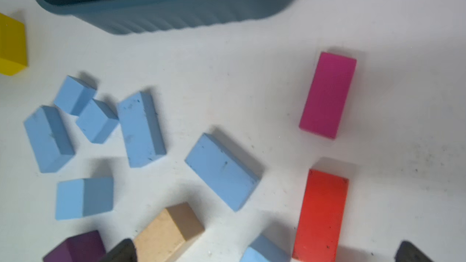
Left/right direction to push the magenta bar to the dark purple cube at (80, 251): left.
Looking at the image, the magenta bar is positioned relative to the dark purple cube at (80, 251) in this vertical direction: up.
